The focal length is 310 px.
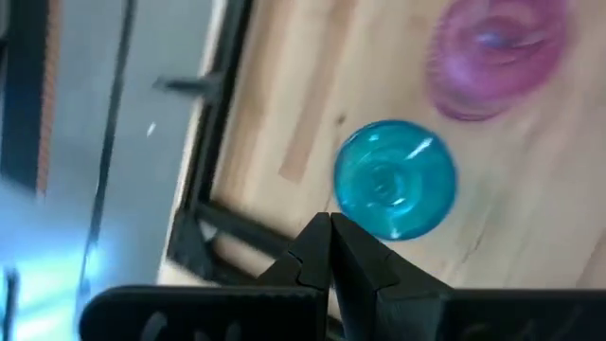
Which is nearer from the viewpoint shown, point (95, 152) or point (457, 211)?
point (457, 211)

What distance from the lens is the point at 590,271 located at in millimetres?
204

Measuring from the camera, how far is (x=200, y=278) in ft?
0.974

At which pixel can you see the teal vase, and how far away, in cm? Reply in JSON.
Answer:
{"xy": [396, 178], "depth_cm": 15.4}

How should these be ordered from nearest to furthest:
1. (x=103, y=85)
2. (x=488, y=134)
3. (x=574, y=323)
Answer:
(x=574, y=323)
(x=488, y=134)
(x=103, y=85)

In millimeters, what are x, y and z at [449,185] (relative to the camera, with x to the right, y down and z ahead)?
(73, 6, 155)

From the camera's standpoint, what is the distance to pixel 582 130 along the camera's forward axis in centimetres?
19.9

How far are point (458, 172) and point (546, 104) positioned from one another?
71 mm

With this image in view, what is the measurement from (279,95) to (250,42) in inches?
2.32

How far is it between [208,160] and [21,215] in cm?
238.9

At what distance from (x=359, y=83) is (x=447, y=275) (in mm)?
167

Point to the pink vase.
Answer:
(492, 52)

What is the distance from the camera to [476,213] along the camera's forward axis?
227 millimetres

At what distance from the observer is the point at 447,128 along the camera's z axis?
0.229 m

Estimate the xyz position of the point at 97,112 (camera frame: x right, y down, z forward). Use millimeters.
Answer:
(-1097, -321, 1604)

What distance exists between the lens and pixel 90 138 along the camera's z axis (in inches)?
64.57

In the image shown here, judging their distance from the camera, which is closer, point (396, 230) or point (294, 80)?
point (396, 230)

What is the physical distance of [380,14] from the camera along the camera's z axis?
0.241m

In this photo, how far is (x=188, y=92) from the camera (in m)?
0.281
